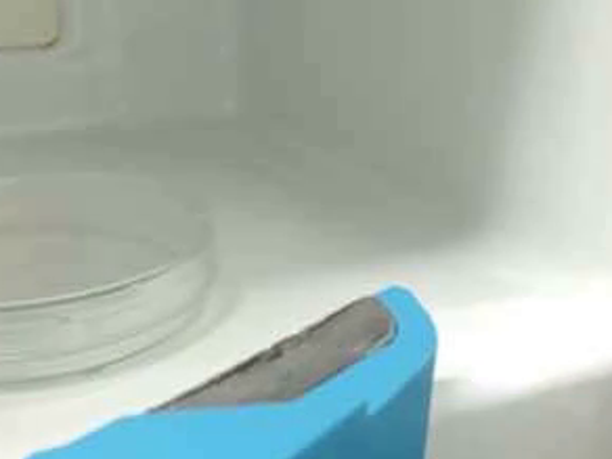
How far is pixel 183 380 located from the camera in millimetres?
208

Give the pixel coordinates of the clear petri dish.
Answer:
(19, 288)

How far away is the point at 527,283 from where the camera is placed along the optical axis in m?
0.236

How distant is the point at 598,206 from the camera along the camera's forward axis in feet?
0.753

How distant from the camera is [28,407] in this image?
7.80 inches

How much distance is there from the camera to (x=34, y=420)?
0.636ft

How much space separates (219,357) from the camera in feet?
0.712
